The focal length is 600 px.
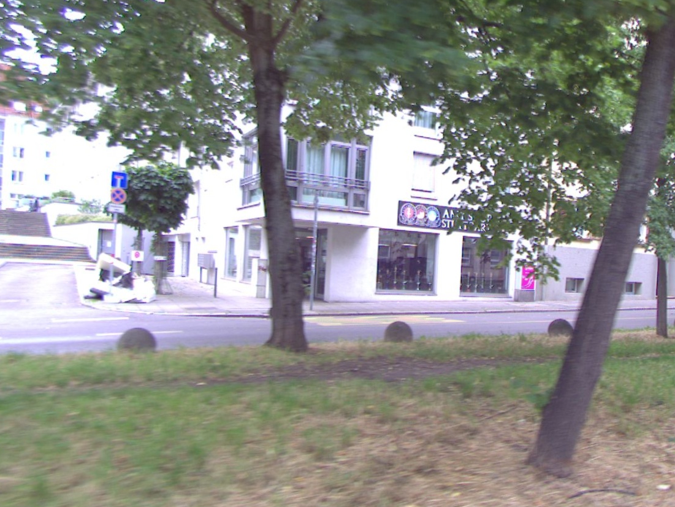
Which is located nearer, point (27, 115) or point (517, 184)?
point (27, 115)

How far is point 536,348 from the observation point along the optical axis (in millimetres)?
8342

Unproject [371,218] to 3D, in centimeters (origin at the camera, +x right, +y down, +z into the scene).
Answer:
(108, -106, 1889)

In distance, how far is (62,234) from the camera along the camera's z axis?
46383mm

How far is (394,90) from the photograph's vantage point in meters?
3.28

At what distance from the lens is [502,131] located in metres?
8.59

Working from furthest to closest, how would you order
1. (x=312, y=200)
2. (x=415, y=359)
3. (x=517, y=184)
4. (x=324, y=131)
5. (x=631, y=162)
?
1. (x=312, y=200)
2. (x=324, y=131)
3. (x=517, y=184)
4. (x=415, y=359)
5. (x=631, y=162)

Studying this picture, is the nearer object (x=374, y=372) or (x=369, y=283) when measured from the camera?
(x=374, y=372)

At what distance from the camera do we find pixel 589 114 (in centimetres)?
456

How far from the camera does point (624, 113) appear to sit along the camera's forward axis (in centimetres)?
352

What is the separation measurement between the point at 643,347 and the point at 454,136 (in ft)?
14.4

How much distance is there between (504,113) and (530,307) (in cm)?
1575

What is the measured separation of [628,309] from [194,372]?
16.1m

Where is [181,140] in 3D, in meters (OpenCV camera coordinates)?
(-1.74, -1.23, 7.17)

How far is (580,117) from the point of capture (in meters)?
4.22

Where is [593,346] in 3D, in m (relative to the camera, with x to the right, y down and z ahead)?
(1.60, 0.56, 3.59)

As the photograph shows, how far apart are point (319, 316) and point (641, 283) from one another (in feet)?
57.4

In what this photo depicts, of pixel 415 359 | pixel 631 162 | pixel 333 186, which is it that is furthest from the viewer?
pixel 333 186

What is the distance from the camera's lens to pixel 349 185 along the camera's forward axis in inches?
740

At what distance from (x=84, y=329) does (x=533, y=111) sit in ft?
31.5

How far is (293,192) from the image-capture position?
18066 millimetres

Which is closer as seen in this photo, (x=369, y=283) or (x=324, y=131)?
(x=324, y=131)

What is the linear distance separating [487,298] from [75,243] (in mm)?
28128
